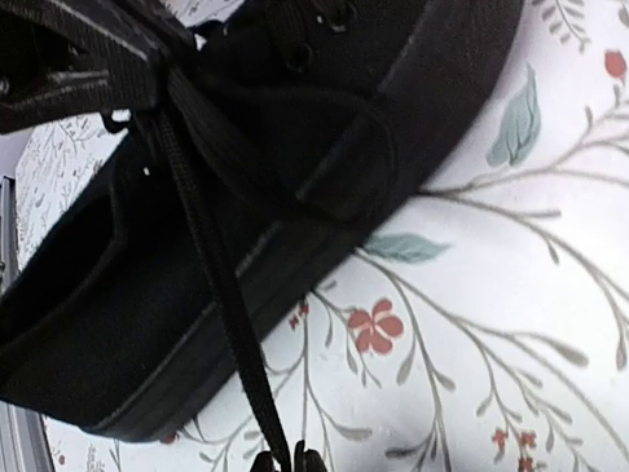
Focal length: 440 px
Estimate how far from the lens the surface at <187, 151> is.
roughly 9.1 cm

Estimate how far from the lens the shoe @ <294, 128> is.
roughly 9.9 cm

Estimate how far from the lens the surface at <461, 79> is.
roughly 9.8 cm

Estimate how far from the lens the surface at <14, 139> is.
roughly 57.7 cm

